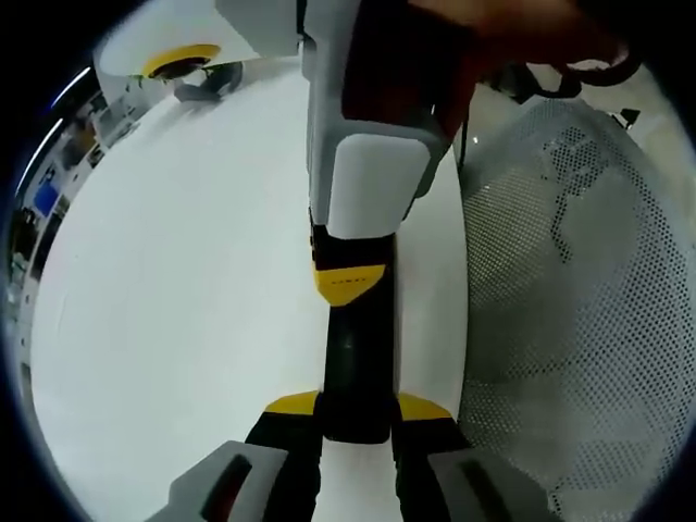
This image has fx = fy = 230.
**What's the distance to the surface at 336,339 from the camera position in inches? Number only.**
5.1

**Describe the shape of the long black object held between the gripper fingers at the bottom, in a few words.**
Long, narrow and roughly rectangular

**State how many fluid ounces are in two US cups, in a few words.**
16 fluid ounces

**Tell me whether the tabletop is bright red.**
No, it isn't

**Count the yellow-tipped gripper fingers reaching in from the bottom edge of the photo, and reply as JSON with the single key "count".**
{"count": 2}

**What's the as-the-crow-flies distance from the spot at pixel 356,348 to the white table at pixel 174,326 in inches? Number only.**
5.7

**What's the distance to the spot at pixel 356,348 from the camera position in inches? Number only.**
4.9

